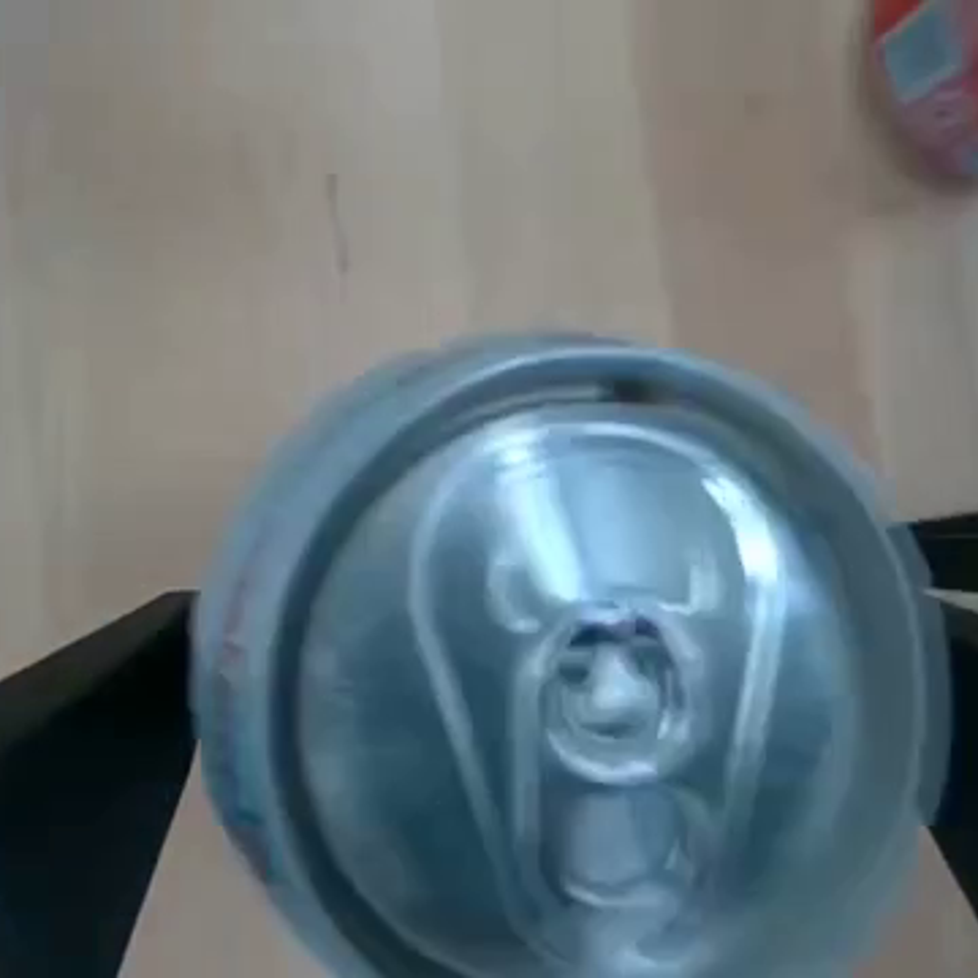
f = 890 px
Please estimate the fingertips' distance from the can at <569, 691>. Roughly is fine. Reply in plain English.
approx 3 centimeters

